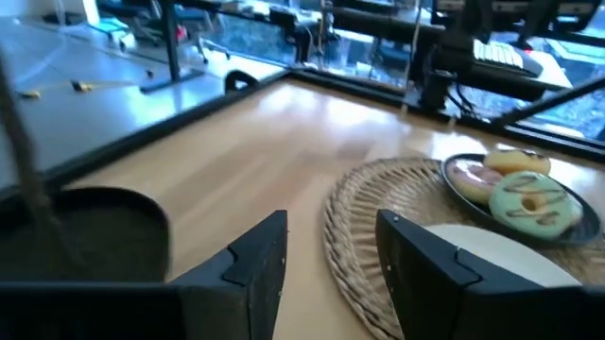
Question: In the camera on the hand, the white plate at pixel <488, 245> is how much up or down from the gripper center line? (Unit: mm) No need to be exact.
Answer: Down: 133 millimeters.

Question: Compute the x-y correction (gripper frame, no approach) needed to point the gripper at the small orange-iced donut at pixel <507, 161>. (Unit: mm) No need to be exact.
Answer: Right: 272 millimeters, down: 74 millimeters.

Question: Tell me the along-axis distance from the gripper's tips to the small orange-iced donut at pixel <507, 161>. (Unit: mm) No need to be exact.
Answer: Around 311 millimeters.

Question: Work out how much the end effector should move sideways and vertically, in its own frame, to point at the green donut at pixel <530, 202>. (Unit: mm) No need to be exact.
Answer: Right: 259 millimeters, down: 102 millimeters.

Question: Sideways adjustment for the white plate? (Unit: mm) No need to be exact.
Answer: Right: 190 millimeters.

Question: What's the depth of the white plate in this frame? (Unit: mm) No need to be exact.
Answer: Around 333 millimeters.

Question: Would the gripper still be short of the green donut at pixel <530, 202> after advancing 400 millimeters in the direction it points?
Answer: Nope.

